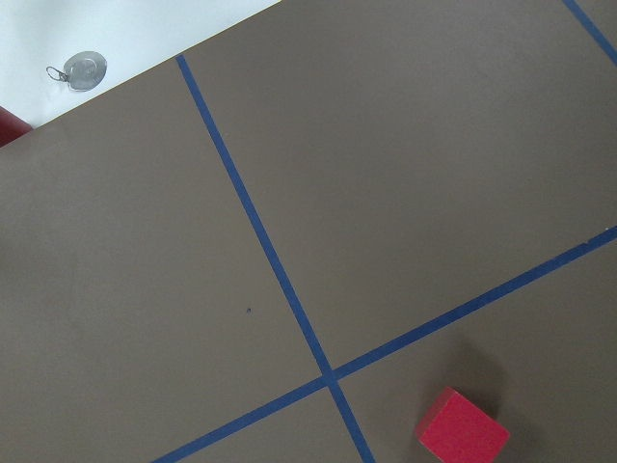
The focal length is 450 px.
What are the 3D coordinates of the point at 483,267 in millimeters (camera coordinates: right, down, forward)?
(166, 32, 424)

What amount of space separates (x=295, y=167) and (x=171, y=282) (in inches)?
6.97

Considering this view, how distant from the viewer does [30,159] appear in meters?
0.526

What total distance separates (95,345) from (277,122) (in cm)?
30.3

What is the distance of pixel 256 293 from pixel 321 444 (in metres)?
0.152

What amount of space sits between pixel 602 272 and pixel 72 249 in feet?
1.750

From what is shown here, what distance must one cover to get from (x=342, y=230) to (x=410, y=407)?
0.177 meters

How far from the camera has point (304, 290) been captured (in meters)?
0.444

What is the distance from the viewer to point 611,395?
0.384 meters

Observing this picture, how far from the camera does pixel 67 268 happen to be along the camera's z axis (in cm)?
48.6

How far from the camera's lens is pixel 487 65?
471 millimetres

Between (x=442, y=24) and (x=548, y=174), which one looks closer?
(x=548, y=174)

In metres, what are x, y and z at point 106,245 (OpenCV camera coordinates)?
(-0.219, 0.013, 0.486)

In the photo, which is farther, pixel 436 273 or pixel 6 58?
pixel 6 58

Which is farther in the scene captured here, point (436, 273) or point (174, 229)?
point (174, 229)

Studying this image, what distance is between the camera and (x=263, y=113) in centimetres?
49.6

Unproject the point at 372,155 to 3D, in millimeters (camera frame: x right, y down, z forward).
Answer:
(67, -81, 466)

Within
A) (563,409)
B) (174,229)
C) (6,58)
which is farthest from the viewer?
(6,58)

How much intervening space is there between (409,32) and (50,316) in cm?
49.6

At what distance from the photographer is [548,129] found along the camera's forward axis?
0.446 meters

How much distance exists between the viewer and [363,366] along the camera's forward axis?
1.374 feet

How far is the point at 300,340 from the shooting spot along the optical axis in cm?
43.3

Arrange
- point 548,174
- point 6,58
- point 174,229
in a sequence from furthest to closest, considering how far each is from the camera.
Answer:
point 6,58 → point 174,229 → point 548,174
